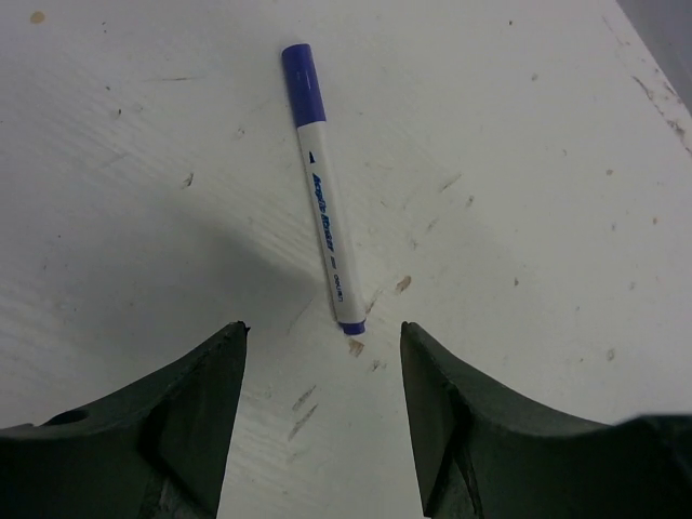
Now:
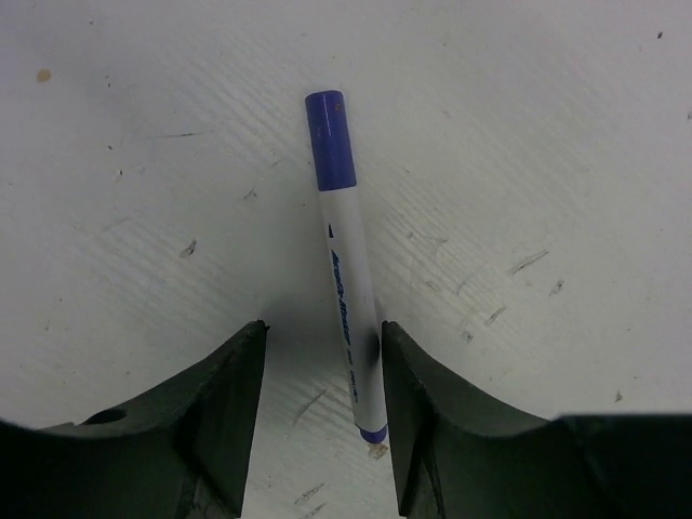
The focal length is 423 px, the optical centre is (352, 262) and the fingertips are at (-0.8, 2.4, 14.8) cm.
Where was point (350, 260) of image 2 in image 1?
[329, 181]
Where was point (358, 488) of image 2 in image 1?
[344, 384]
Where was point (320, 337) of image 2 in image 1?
[305, 255]
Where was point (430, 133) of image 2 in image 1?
[374, 83]
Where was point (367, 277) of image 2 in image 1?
[341, 195]
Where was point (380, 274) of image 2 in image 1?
[348, 195]
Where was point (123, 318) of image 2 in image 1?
[126, 249]
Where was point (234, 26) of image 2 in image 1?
out of view
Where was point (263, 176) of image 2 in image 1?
[248, 116]
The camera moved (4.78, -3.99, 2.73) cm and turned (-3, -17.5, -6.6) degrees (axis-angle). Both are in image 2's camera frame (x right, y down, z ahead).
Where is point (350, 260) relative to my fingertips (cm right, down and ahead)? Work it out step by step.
Match in image 1: (329, 181)
Lens distortion: small
Without the rotation = (329, 181) rotated by (3, 17.5, 6.6) degrees = (472, 160)
Parallax in x = 472 - 350 = 122 px
Pixels from centre = 472 - 352 = 120 px
Depth = (focal length * move right - pixels from centre * move ahead) / parallax = (423 * 4.78 - 120 * 2.73) / 122 = (2021.94 - 327.6) / 122 = 1694.34 / 122 = 13.9 cm
Right of the camera = (x - centre x) * depth / focal length = (350 - 352) * 13.9 / 423 = -0.1 cm
Down from the camera = (y - centre y) * depth / focal length = (260 - 262) * 13.9 / 423 = -0.1 cm
From the fingertips = (right, down, depth) - fingertips = (-0.1, -0.1, 13.9) - (-0.8, 2.4, 14.8) = (0.7, -2.5, -0.9) cm
Between the fingers? no
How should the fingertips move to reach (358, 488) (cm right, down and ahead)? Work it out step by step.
Match in image 1: (344, 384)
Lens distortion: small
Without the rotation = (344, 384) rotated by (3, 17.5, 6.6) degrees = (462, 370)
Parallax in y = 370 - 488 = -118 px
Pixels from centre = 370 - 262 = 108 px
Depth = (focal length * move down - pixels from centre * move ahead) / parallax = (423 * (-3.99) - 108 * 2.73) / (-118) = (-1687.77 - 294.84) / (-118) = -1982.61 / (-118) = 16.8 cm
Right of the camera = (x - centre x) * depth / focal length = (358 - 352) * 16.8 / 423 = 0.2 cm
Down from the camera = (y - centre y) * depth / focal length = (488 - 262) * 16.8 / 423 = 9.0 cm
From the fingertips = (right, down, depth) - fingertips = (0.2, 9.0, 16.8) - (-0.8, 2.4, 14.8) = (1.0, 6.6, 2.0) cm
Between the fingers? no
